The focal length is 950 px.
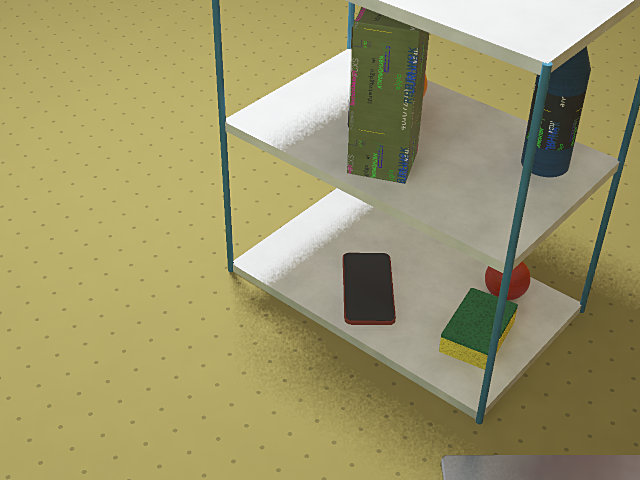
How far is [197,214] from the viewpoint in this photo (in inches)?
60.36

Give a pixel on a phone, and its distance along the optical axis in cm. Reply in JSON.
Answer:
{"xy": [368, 289], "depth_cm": 136.9}

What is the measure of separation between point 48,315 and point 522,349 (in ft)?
2.181

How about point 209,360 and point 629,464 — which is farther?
point 209,360

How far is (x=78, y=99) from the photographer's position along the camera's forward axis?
179.7cm

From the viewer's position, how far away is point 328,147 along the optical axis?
121.7 centimetres

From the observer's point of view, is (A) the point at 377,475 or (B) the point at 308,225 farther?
(B) the point at 308,225

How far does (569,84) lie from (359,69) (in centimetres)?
24.2

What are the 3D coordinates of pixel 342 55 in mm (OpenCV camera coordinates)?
(33, -273, 1403)

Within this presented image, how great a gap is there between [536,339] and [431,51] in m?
0.845

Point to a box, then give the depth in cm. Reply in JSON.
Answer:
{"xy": [385, 96], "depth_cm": 109.0}

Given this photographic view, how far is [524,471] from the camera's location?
1141 mm

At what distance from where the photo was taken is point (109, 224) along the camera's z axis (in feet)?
4.953

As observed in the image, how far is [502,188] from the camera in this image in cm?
115.5

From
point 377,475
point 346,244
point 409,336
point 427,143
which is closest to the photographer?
point 377,475

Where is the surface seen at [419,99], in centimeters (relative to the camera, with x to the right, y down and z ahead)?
(11.9, -16.8, 113.4)

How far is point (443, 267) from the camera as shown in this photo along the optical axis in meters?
1.421

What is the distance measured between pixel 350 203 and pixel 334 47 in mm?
551

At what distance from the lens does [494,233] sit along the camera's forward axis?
1088mm
